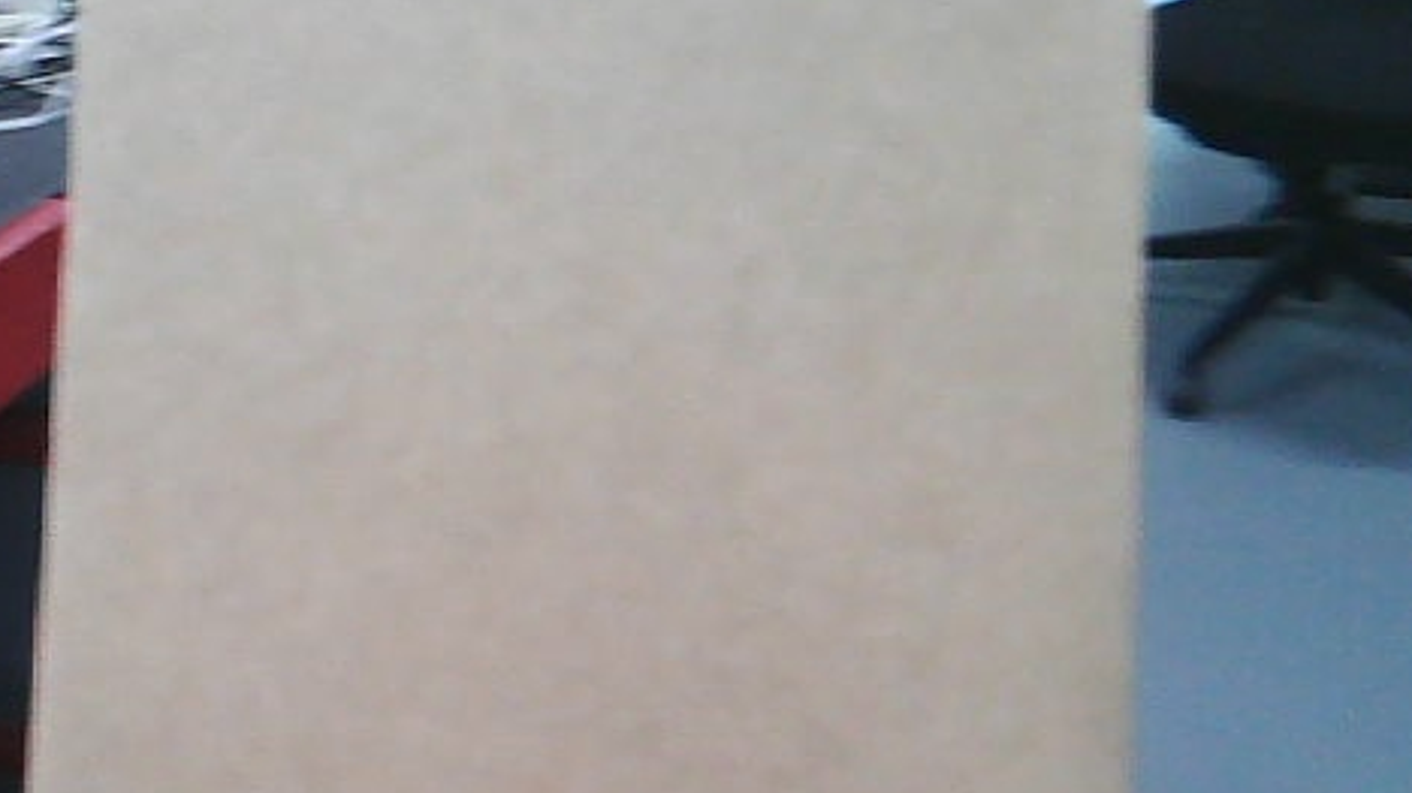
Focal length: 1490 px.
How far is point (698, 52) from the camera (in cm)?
7.5
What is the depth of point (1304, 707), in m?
1.699
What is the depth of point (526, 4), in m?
0.075
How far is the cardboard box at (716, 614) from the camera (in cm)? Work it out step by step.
Actual span ≈ 5.4 cm
Edge pixels: (39, 600), (1131, 624)
Span in the image = sqrt((1131 - 39)^2 + (624 - 600)^2) = 1092 px
Depth = focal length * actual span / span in the image = 1490 * 5.4 / 1092 = 7.4 cm
